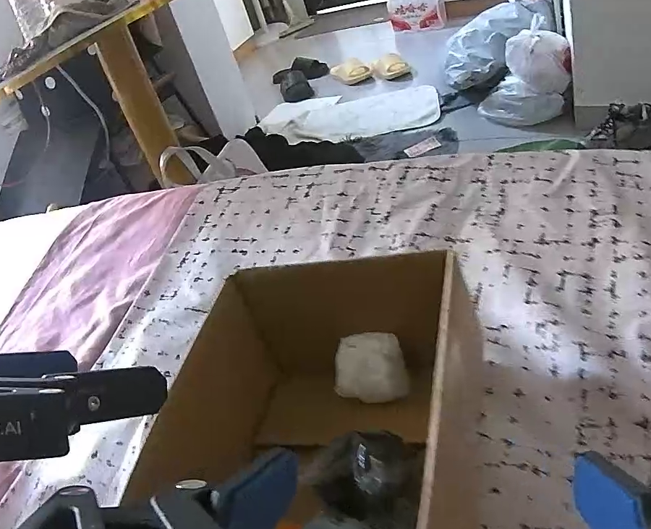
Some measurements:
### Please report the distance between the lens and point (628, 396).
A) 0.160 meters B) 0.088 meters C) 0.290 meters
C

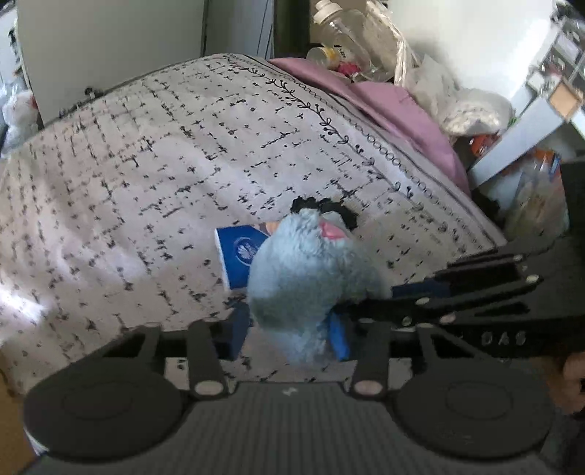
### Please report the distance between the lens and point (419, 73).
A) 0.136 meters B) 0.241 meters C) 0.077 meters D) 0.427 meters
D

